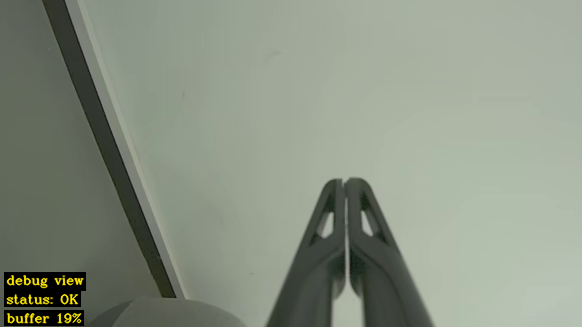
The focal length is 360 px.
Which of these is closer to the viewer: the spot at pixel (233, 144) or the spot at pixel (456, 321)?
spot at pixel (233, 144)
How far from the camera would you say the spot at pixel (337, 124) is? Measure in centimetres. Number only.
67.7
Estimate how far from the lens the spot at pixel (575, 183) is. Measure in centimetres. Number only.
65.8
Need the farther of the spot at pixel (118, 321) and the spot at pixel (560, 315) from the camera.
spot at pixel (560, 315)
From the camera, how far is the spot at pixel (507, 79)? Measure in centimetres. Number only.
58.3
